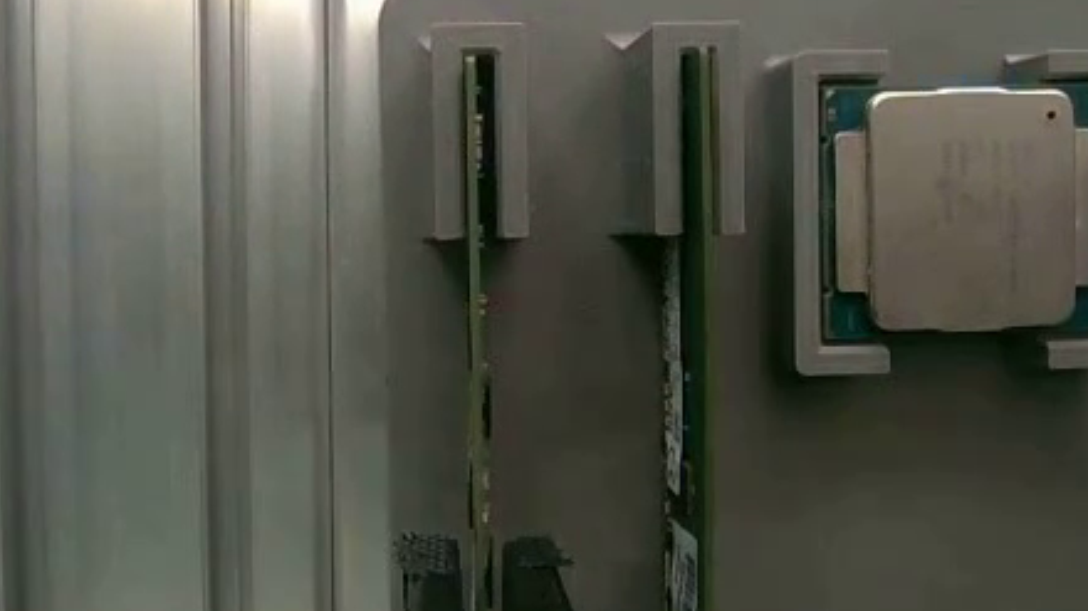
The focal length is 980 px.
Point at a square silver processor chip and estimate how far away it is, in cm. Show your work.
Location: (968, 164)
Endpoints: (970, 90), (970, 330)
Size in pixels = 330 - 90 = 240 px
Actual size ~ 4.3 cm
Depth = focal length * actual size / size in pixels = 980 * 4.3 / 240 = 17.6 cm
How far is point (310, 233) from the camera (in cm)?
19.2
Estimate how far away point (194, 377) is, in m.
0.192
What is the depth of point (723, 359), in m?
0.184
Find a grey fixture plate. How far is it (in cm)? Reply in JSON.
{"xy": [955, 523], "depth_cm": 18.8}
